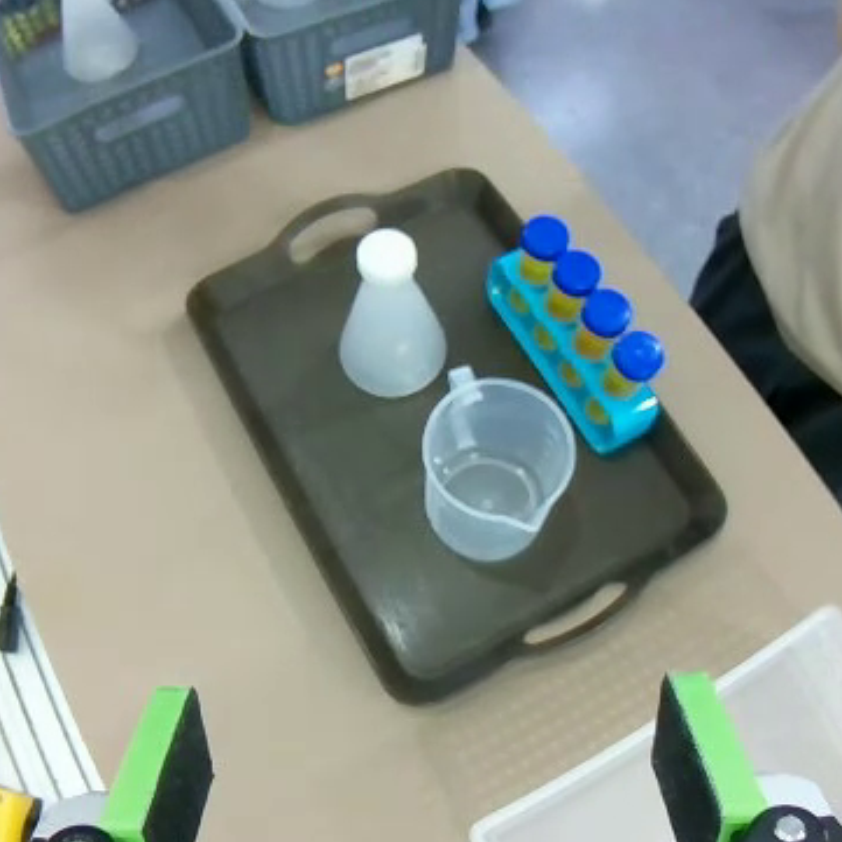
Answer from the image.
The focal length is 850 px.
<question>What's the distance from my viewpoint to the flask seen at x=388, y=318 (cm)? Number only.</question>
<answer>58.7</answer>
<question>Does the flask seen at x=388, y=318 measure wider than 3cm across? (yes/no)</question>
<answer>yes</answer>
